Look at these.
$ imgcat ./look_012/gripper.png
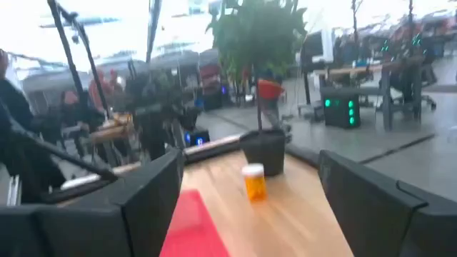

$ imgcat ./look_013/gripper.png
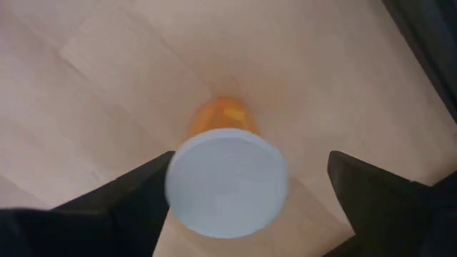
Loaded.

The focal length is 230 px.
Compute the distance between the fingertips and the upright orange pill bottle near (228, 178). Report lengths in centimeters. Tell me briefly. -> It measures 2.9 cm.
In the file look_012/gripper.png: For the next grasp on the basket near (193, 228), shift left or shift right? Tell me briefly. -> Left for the basket near (193, 228).
